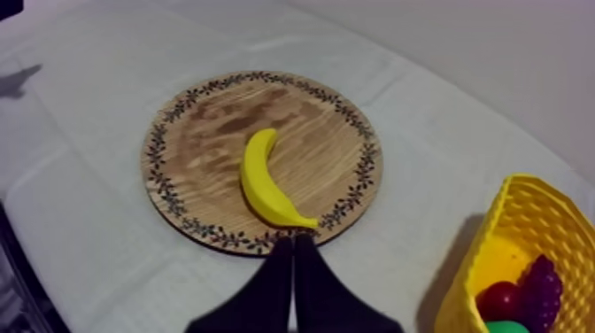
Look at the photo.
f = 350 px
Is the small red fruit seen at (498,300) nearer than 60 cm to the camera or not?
yes
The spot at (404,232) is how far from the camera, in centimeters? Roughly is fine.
38 cm
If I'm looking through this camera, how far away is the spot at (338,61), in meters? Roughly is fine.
0.58 m
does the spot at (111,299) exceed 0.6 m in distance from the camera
no
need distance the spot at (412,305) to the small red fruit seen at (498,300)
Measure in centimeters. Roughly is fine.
10 cm
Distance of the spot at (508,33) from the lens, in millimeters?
489 mm
